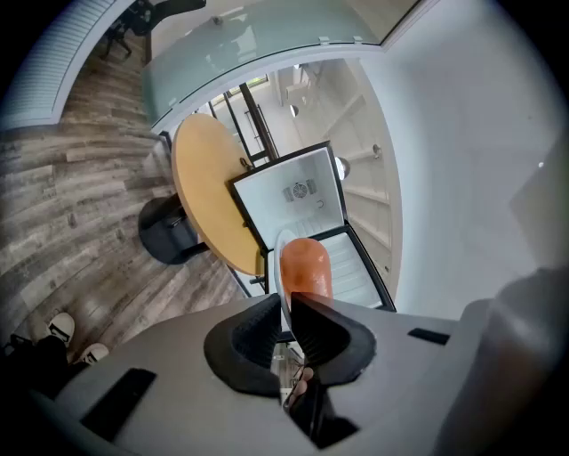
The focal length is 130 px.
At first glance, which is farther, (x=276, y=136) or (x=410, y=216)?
(x=276, y=136)

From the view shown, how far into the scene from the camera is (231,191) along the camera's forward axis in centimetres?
60.2

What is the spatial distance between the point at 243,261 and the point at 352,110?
13.471 ft

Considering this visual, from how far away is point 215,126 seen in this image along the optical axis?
24.03 inches

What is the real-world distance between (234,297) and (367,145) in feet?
13.534

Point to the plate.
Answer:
(278, 257)

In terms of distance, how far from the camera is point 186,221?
1.085m

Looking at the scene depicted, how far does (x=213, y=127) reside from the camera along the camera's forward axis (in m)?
0.588

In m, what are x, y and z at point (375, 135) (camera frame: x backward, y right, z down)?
(-2.285, 1.988, -2.008)

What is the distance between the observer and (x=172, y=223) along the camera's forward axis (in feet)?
3.031

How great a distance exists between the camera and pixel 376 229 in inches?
140.61

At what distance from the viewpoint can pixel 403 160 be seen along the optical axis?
108.7 centimetres

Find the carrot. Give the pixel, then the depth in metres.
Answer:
[307,266], 0.115 metres

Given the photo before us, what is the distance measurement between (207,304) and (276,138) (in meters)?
5.078

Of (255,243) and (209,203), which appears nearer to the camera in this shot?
(209,203)

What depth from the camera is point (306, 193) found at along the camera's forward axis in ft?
2.574

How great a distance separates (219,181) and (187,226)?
0.864 m

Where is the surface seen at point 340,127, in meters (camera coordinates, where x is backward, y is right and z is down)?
(-3.432, 1.728, -3.081)

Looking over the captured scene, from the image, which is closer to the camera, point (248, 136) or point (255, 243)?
point (255, 243)
